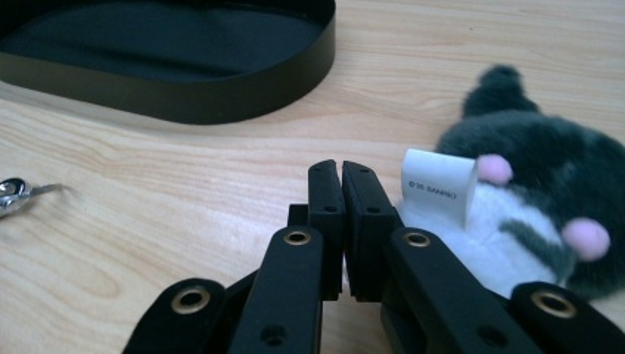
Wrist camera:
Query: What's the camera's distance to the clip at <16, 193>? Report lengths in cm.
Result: 15
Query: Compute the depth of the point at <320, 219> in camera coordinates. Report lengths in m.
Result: 0.08
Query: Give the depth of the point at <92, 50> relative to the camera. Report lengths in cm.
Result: 26
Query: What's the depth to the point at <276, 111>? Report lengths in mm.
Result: 194
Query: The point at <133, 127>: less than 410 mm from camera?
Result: Yes
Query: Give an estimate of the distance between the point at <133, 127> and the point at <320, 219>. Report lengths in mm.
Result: 166
